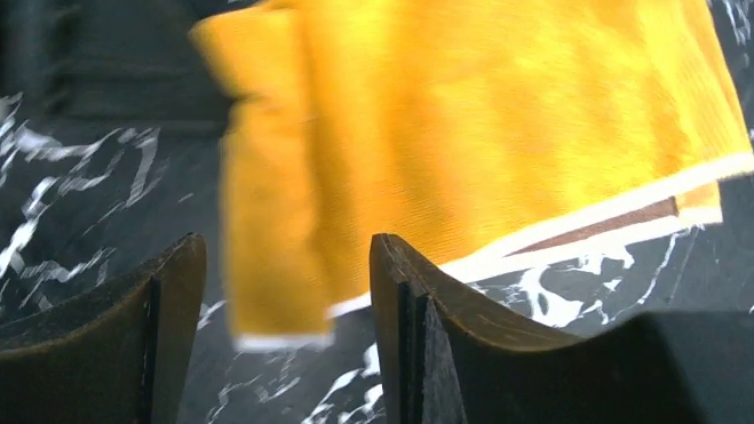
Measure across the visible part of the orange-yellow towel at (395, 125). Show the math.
Physical span ~ 19.0 cm
Edge pixels: (223, 178), (712, 29)
Apparent span = sqrt((712 - 223)**2 + (178 - 29)**2) = 511 px
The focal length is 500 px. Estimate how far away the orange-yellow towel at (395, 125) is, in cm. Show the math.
Distance from the camera = focal length * physical span / apparent span = 500 * 19.0 / 511 = 18.6 cm
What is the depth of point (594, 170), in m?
0.19
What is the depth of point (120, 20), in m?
0.17
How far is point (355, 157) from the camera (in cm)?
19.7
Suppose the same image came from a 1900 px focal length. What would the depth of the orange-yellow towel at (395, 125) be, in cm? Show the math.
Distance from the camera = focal length * physical span / apparent span = 1900 * 19.0 / 511 = 70.6 cm
